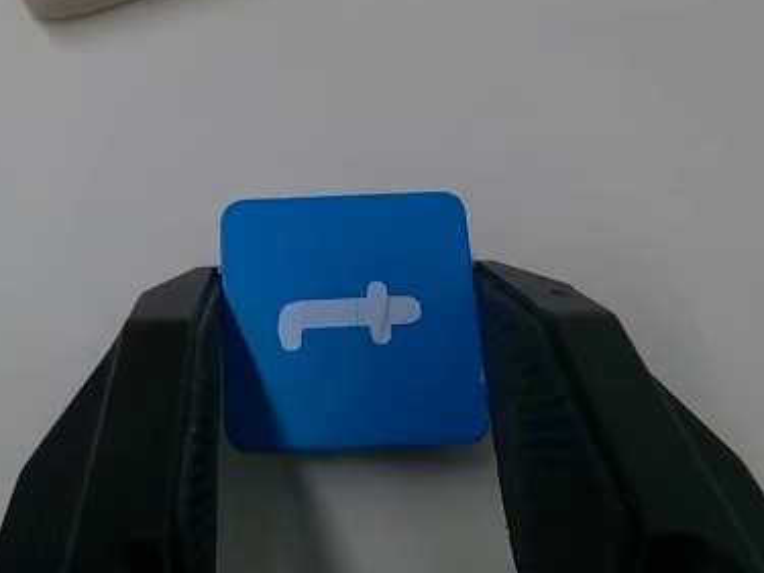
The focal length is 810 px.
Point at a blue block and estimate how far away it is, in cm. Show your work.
Pixel: (351, 337)
Edge pixels: (347, 196), (357, 449)
Size in pixels = sqrt((357 - 347)^2 + (449 - 196)^2) = 253 px
Physical size ≈ 3.0 cm
Distance from the camera = focal length * physical size / size in pixels = 810 * 3.0 / 253 = 9.6 cm
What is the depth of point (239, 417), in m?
0.092
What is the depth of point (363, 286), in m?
0.096
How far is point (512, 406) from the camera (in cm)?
8.3
